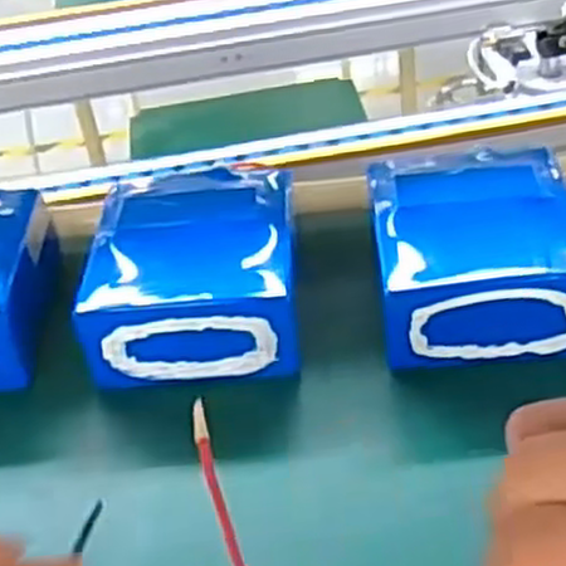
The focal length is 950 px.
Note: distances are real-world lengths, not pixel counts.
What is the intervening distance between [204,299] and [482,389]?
196 millimetres

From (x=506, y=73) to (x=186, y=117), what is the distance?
99.6cm

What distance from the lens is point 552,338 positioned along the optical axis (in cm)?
61.9

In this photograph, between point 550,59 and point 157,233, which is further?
point 550,59

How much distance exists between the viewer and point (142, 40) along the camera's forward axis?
1533mm

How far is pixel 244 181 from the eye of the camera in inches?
26.91

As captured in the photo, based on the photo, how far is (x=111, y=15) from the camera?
149.8 cm

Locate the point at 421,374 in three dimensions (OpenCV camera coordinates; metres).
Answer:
(0.093, 0.060, 0.637)

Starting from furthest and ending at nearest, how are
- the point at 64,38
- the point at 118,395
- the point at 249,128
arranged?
the point at 249,128 → the point at 64,38 → the point at 118,395

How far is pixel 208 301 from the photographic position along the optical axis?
618mm

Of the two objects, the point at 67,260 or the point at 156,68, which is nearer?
the point at 67,260

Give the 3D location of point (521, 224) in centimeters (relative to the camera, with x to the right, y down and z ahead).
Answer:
(15.6, -3.8, 61.4)

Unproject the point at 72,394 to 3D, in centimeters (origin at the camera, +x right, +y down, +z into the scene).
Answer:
(-14.5, 7.6, 66.9)

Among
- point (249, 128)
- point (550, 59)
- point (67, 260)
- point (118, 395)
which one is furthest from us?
point (249, 128)

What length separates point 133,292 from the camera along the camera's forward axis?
63.1cm

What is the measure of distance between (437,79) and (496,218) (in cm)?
175.0

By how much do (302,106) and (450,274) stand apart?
169.2 cm

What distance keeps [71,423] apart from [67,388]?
30 millimetres

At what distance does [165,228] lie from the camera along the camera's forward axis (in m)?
0.668

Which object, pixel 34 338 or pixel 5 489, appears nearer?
pixel 5 489

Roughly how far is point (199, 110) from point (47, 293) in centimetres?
155.5

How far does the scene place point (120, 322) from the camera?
0.623 m

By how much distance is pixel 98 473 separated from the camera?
617mm
